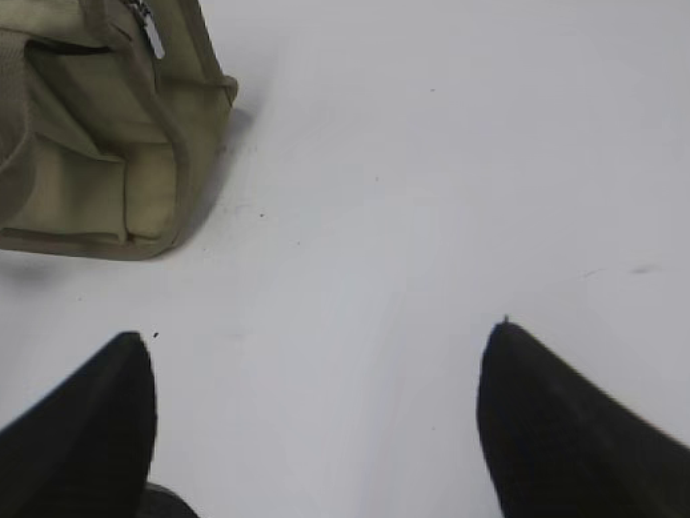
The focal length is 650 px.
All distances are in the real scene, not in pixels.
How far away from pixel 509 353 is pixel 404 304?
0.932 feet

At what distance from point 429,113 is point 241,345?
8.58 inches

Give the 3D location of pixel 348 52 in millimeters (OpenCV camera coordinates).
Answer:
(3, -164, 517)

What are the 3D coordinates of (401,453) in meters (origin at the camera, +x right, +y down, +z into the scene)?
(0.029, 0.100, 0.342)

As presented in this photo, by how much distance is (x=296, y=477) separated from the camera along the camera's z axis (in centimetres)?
33.9

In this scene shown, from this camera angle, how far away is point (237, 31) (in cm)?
54.2

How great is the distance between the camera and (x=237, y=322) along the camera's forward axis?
15.36 inches

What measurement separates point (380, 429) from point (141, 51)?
0.231 metres

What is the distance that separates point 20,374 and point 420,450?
23.4cm

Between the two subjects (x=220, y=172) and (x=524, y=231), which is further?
(x=220, y=172)

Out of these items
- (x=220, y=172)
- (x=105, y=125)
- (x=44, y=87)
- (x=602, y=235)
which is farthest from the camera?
(x=220, y=172)

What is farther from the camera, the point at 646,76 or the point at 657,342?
the point at 646,76

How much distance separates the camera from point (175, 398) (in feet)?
1.201

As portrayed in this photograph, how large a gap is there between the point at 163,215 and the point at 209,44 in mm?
109

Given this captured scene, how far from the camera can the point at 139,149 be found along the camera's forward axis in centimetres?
38.1

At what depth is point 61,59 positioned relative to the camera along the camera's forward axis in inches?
12.15

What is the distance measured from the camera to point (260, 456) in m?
0.346

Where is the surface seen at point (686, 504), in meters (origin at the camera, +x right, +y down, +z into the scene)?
(0.035, 0.025, 0.069)

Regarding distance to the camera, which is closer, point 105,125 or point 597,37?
point 105,125

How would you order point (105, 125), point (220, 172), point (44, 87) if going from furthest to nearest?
point (220, 172), point (105, 125), point (44, 87)

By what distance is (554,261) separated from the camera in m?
0.398

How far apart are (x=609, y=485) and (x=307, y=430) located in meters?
0.290

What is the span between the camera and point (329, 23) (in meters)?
0.538
